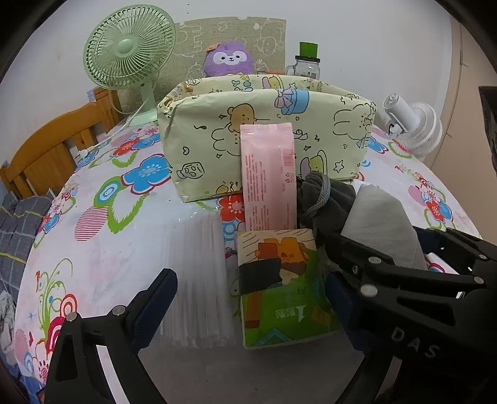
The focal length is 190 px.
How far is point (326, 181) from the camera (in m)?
0.139
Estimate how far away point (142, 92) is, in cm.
35.9
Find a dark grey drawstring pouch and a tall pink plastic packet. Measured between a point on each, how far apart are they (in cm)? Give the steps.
Dark grey drawstring pouch: at (323, 199), depth ≈ 13.3 cm
Tall pink plastic packet: at (269, 177), depth ≈ 13.2 cm
Difference across the image ≈ 4.3 cm
Depth difference = 13.3 - 13.2 = 0.1 cm
Distance = √(difference across the image² + depth difference²) = √(4.3² + 0.1²) = 4.3 cm
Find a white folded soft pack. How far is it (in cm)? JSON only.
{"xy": [382, 224], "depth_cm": 10.6}
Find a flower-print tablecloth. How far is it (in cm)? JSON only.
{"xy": [102, 249], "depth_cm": 14.2}
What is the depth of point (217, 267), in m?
0.135
